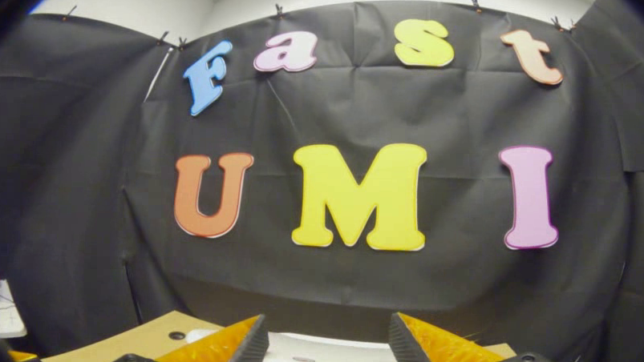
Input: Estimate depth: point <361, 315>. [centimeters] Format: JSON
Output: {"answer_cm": 58.3}
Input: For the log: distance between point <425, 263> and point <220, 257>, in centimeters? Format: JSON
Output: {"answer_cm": 60.5}
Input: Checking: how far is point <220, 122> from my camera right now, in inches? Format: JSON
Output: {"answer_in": 32.4}
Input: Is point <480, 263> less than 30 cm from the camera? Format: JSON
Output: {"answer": false}
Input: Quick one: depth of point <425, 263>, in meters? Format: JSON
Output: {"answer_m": 0.566}
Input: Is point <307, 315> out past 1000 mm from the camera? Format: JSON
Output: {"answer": false}
